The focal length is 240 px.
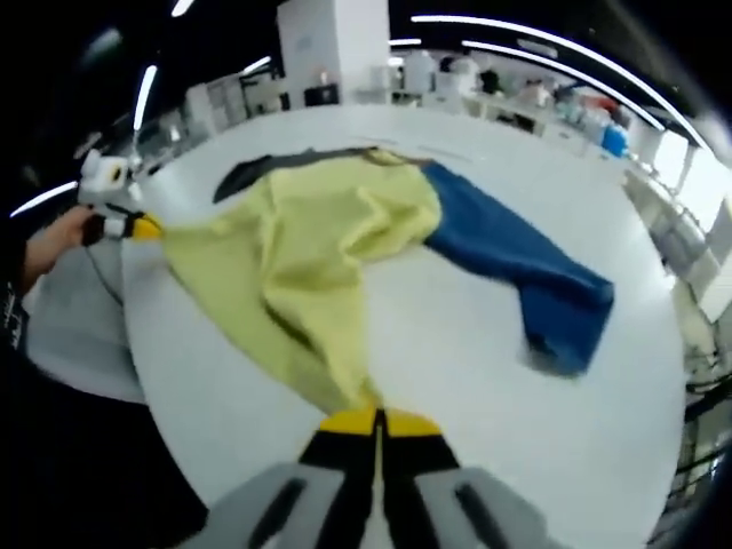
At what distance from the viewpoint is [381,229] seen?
21.4 centimetres

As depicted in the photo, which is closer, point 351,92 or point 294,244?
point 294,244

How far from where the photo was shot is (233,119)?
12.507ft

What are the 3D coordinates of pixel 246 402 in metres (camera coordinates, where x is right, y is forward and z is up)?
(-0.090, 0.139, -0.073)

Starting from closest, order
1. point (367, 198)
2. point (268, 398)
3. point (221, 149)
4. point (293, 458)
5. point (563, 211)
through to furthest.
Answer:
point (293, 458)
point (268, 398)
point (367, 198)
point (563, 211)
point (221, 149)

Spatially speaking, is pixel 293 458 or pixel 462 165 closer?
pixel 293 458

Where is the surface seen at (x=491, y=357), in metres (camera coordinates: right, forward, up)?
(0.081, 0.150, -0.042)

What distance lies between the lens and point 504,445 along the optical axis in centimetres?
11.2

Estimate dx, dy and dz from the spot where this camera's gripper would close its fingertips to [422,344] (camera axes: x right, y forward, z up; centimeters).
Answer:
(2.1, 3.3, 2.3)

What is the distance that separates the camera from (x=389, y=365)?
0.153 m

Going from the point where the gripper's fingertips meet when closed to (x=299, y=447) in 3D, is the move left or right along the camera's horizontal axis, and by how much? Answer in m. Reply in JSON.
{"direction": "left", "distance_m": 0.058}

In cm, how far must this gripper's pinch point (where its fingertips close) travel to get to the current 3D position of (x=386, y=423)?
3.1

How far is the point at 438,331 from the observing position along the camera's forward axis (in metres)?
0.166

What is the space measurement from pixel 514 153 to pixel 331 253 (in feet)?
1.732

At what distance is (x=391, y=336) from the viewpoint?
0.166m

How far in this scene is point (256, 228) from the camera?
0.817 ft

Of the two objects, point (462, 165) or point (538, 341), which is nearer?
point (538, 341)

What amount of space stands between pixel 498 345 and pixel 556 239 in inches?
7.21

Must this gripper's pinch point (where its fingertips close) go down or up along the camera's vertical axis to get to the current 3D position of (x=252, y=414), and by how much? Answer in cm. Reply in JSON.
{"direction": "down", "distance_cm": 2.4}

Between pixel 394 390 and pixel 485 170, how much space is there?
38.0 cm

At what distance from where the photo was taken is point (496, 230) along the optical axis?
22.9cm

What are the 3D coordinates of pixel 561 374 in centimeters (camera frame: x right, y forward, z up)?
(14.0, 13.4, -5.8)

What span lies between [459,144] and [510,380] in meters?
0.497

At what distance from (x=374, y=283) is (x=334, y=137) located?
1.626 feet

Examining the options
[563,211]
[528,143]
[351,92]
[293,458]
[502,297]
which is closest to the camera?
[293,458]

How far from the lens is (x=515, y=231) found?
22.8 cm

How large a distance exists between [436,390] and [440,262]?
11.4cm
